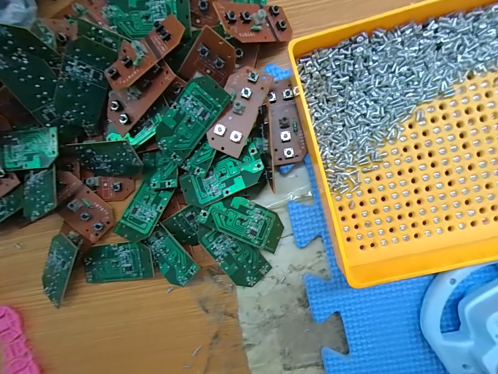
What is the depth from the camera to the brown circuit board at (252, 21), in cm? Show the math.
Opposite edges: (218, 20), (291, 27)
True size across the line of sight ≈ 5.0 cm
Size in pixels = √((291 − 218)² + (27 − 20)²) = 73 px
Focal length ≈ 260 px
Depth = focal length × true size ÷ size in pixels = 260 × 5.0 ÷ 73 = 17.8 cm
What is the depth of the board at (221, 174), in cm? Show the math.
Opposite edges: (183, 196), (261, 159)
True size across the line of sight ≈ 6.0 cm
Size in pixels = √((261 − 183)² + (196 − 159)²) = 86 px
Depth = focal length × true size ÷ size in pixels = 260 × 6.0 ÷ 86 = 18.1 cm
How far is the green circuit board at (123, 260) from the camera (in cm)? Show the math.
Opposite edges: (84, 265), (152, 259)
True size across the line of sight ≈ 5.3 cm
Size in pixels = √((152 − 84)² + (265 − 259)²) = 68 px
Depth = focal length × true size ÷ size in pixels = 260 × 5.3 ÷ 68 = 20.3 cm
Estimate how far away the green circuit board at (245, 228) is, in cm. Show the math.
Opposite edges: (201, 210), (278, 242)
True size across the line of sight ≈ 6.1 cm
Size in pixels = √((278 − 201)² + (242 − 210)²) = 83 px
Depth = focal length × true size ÷ size in pixels = 260 × 6.1 ÷ 83 = 19.1 cm
